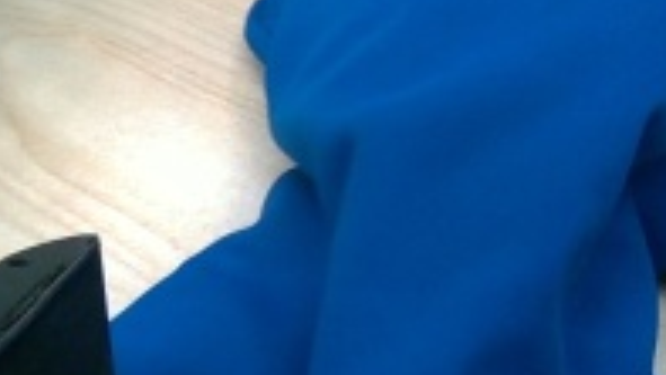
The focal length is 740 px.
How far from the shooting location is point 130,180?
14.4cm

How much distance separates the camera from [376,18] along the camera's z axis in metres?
0.105

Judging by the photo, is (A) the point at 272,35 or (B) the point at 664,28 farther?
(A) the point at 272,35

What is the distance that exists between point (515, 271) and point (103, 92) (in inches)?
4.11

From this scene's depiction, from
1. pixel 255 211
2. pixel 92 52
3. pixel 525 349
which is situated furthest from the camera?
pixel 92 52

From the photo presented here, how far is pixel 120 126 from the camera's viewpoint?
0.494 feet

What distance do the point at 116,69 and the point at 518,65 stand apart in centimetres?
9.4

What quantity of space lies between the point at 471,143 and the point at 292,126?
0.077ft

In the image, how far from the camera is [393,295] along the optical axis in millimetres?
85

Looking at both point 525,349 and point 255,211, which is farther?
point 255,211

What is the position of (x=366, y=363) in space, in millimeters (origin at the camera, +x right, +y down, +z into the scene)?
(4, 20, 83)

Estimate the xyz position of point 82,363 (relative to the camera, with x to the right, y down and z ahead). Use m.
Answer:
(-0.028, 0.020, 0.083)

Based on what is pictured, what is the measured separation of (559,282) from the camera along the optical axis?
0.082 m

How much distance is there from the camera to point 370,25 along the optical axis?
107 millimetres

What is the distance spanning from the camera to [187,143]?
148 mm

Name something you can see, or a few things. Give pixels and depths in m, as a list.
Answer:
- cloth [512,153]: 0.089 m

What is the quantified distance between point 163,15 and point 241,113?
3.2 cm

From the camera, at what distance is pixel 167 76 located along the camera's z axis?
0.511 feet
